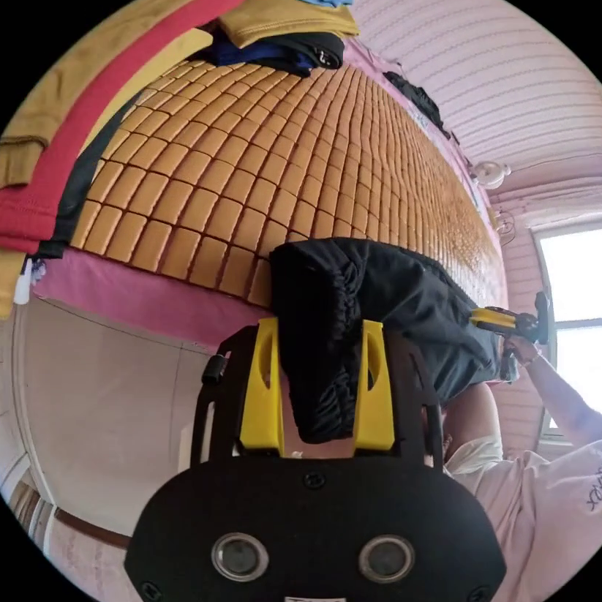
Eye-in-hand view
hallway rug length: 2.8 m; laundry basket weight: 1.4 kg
How far back from the lens is the point at <174, 385>? Answer: 70.1cm
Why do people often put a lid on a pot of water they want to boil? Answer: To trap heat so it boils faster
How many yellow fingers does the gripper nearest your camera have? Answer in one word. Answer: Two
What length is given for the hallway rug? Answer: 2.8 m
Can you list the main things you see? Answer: I see a bed with a tiled mat, folded clothes, a black garment, a gripper, a person holding another gripper, and a window.
Distance of the bamboo mat at <260, 179> from the lens? Answer: 24.4cm
How much farther than the point at <186, 205> is the point at <420, 250> from the camera? Answer: 23.4cm
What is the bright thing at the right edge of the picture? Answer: It is a window with daylight coming through it.
